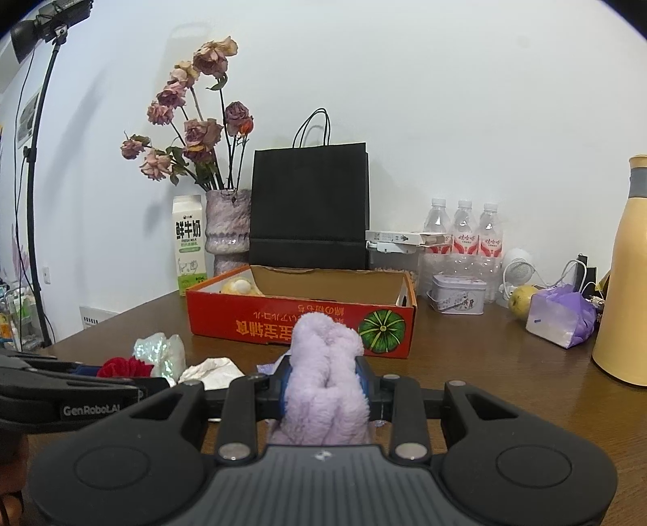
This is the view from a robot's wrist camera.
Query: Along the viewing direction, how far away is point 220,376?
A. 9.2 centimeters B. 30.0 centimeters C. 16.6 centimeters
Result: B. 30.0 centimeters
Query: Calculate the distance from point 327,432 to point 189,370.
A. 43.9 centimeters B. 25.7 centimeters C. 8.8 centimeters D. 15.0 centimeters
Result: B. 25.7 centimeters
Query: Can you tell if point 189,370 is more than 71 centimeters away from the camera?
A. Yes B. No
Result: B. No
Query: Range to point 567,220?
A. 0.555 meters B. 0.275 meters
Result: A. 0.555 meters
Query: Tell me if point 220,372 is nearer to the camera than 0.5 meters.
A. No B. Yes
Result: B. Yes
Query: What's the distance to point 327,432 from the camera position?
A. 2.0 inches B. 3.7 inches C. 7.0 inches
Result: B. 3.7 inches
